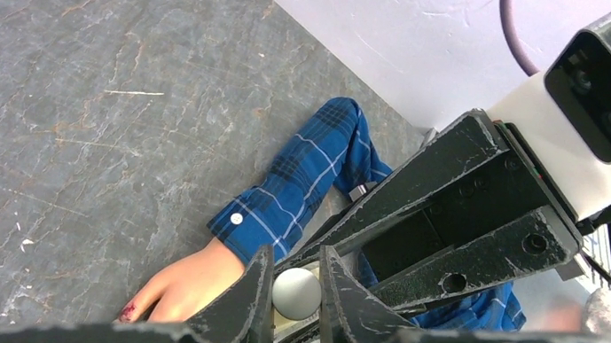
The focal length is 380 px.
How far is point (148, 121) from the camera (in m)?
0.47
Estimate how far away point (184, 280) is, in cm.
37.1
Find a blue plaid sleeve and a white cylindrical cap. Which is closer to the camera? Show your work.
Blue plaid sleeve: at (327, 159), depth ≈ 53.2 cm
White cylindrical cap: at (296, 288), depth ≈ 12.1 cm
Depths: 12.1 < 53.2
Closer to the camera: white cylindrical cap
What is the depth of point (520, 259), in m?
0.14
